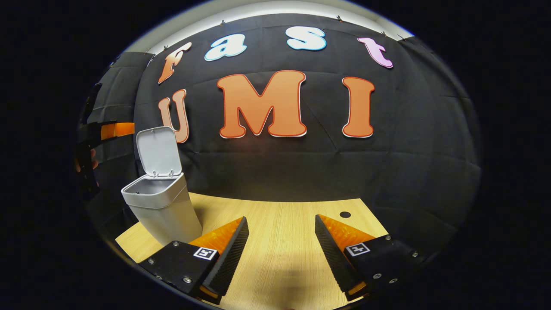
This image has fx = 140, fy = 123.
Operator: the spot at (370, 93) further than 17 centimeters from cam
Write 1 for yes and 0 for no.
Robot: 1
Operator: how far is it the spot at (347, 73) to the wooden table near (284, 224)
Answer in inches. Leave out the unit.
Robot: 29.5
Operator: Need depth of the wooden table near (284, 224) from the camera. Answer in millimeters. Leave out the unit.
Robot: 495
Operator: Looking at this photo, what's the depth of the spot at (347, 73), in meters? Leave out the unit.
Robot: 0.402
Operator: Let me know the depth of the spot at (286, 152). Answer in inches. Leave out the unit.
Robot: 21.6
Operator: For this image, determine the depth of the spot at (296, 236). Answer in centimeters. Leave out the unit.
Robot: 42.1
